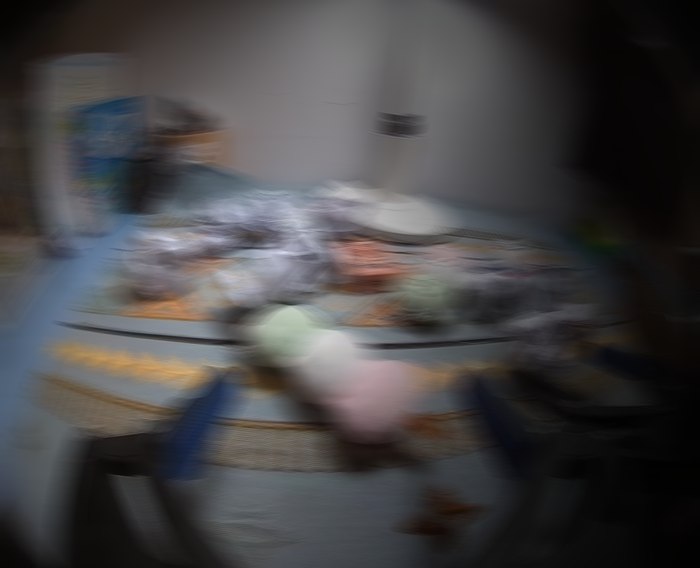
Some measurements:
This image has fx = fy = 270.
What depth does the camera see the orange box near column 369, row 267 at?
22.9 centimeters.
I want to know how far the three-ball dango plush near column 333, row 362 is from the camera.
13.8 centimeters.
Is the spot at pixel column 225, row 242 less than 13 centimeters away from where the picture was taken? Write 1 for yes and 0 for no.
0
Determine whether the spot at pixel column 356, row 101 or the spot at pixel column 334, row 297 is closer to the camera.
The spot at pixel column 334, row 297.
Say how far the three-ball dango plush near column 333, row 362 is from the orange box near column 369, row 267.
11.1 centimeters.
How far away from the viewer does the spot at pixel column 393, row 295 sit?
21.2 centimeters.
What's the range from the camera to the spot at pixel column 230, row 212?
25.8 centimeters.
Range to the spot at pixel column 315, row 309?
21.1 centimeters.
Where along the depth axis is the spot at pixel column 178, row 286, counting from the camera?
20.2 centimeters.
